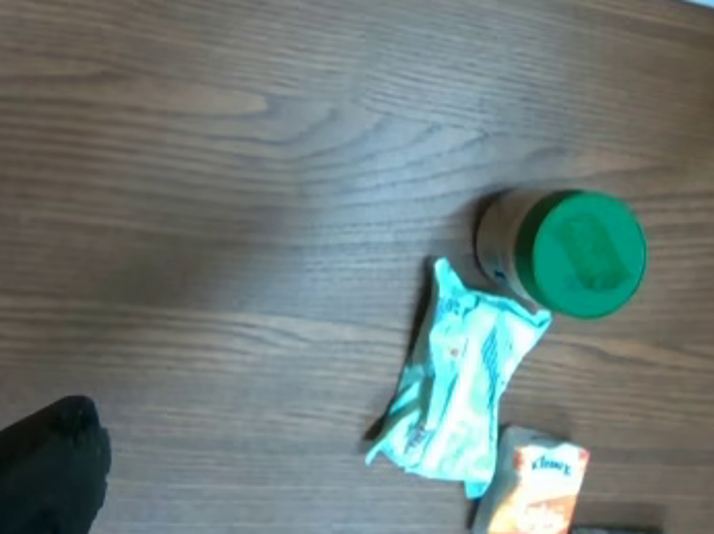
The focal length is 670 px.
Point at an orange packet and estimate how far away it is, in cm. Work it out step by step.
Pixel: (525, 510)
Edge pixels: (492, 486), (572, 513)
Size in the image = √((572 - 492)² + (513 - 486)²) = 84 px
Physical size ≈ 5.2 cm
Depth = focal length · physical size / size in the image = 670 · 5.2 / 84 = 41.5 cm
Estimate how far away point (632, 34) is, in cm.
43.9
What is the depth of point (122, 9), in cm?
35.4
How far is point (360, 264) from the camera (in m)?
0.393
